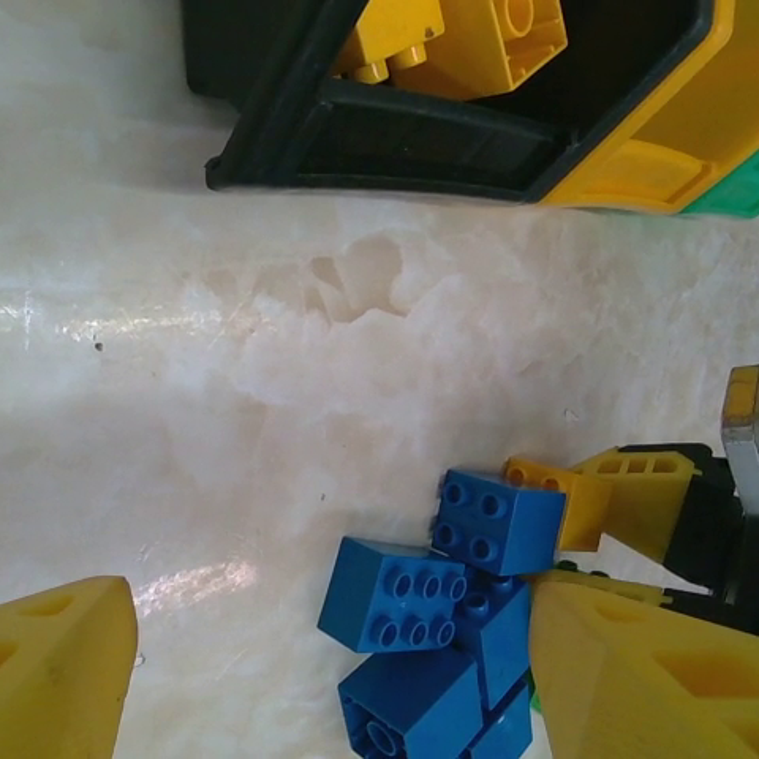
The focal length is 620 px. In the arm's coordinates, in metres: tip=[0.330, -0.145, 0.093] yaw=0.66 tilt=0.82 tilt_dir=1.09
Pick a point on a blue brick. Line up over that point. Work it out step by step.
Blue brick: at (392, 596)
Going straight down, the gripper lands at: (105, 491)
Offset right in the picture ≈ 0.084 m
Offset up in the picture ≈ -0.049 m
Picture right, in the arm's axes = (cos(yaw), sin(yaw)) = (cos(0.66), sin(0.66)) = (0.790, 0.613)
Picture up, in the arm's axes = (-sin(yaw), cos(yaw)) = (-0.613, 0.790)
Move = offset right * picture right + offset up * picture up = 0.084 * (0.790, 0.613) + (-0.049) * (-0.613, 0.790) = (0.096, 0.013) m
Goal = tip + move = (0.330, -0.145) + (0.096, 0.013) = (0.426, -0.132) m
Length of the move = sqrt(0.096^2 + 0.013^2) = 0.097 m
Lined up before the move (within 0.02 m)? 0.097 >= 0.02, so no
